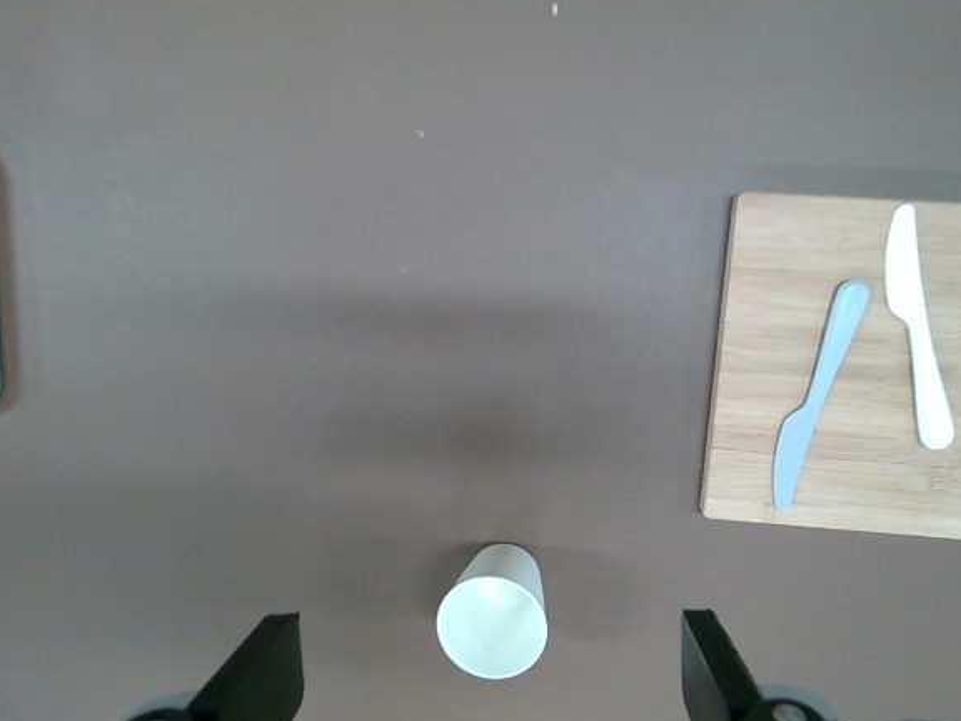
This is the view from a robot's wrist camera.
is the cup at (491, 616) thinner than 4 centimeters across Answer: no
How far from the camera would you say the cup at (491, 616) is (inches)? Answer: 19.0
